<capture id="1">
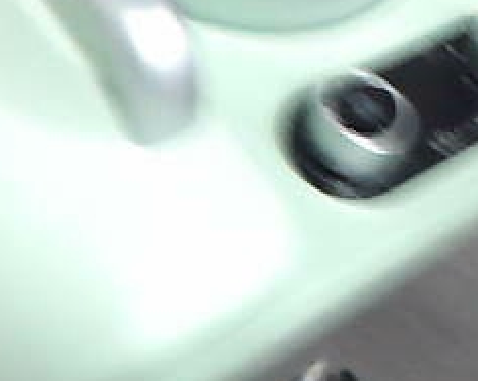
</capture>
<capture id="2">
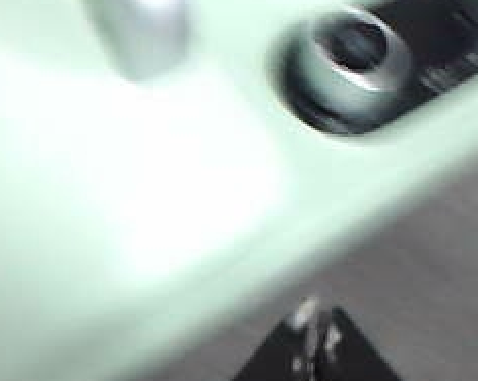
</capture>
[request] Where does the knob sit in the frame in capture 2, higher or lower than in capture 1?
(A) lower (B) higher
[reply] (B) higher
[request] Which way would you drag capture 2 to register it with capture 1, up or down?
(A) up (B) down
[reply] (B) down
